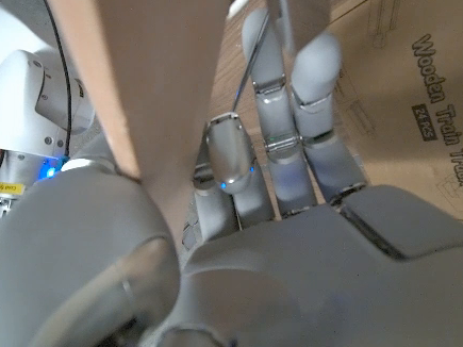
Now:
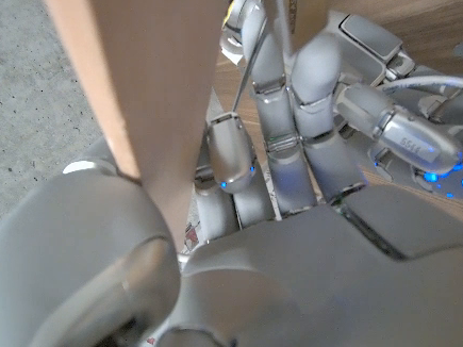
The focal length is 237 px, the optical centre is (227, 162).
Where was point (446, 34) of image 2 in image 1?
hidden
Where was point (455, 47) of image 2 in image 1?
hidden
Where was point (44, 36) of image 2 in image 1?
hidden
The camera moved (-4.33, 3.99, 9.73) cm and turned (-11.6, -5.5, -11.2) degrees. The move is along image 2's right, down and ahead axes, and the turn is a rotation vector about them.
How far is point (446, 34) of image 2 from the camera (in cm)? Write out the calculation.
Match in image 1: hidden, so can't triangulate
Depth ≈ 23.5 cm
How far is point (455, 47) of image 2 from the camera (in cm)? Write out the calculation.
Match in image 1: hidden, so can't triangulate
Depth ≈ 23.4 cm
